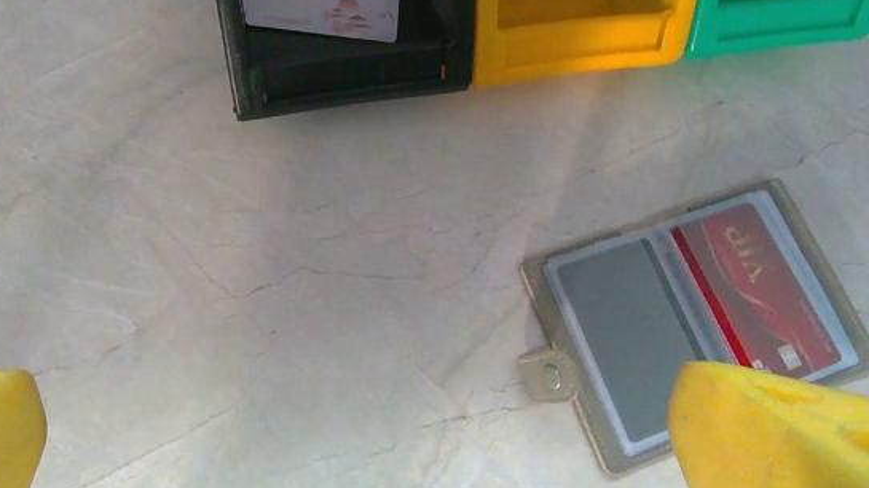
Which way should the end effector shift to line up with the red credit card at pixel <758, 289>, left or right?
right
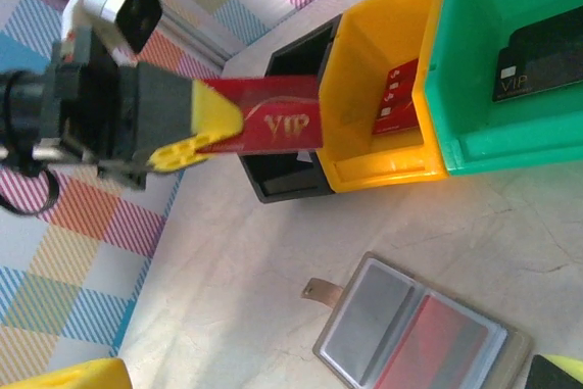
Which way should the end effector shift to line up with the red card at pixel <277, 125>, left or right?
left
